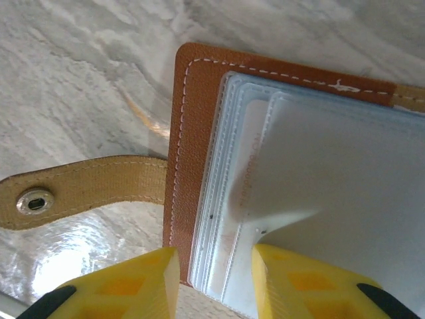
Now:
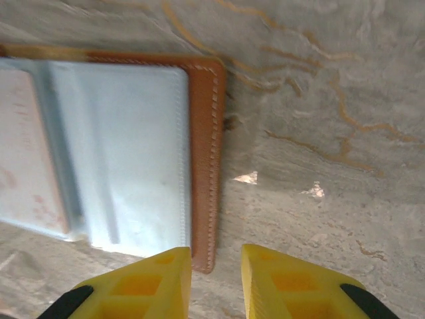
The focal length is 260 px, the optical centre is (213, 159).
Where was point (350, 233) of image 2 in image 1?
out of view
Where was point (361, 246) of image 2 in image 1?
out of view
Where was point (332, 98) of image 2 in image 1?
out of view
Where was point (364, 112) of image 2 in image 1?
out of view
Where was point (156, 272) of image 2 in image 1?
on the gripper
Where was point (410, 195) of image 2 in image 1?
out of view
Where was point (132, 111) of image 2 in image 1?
out of view
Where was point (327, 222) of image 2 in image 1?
out of view
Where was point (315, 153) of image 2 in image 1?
out of view
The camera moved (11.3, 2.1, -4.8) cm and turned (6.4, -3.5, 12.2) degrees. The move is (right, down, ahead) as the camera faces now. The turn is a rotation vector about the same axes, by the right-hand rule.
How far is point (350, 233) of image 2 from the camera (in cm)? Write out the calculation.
Same point in image 1: out of view, so can't triangulate
Estimated depth: about 11.4 cm
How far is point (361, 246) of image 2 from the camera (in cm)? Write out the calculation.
Same point in image 1: out of view, so can't triangulate
Estimated depth: about 11.6 cm
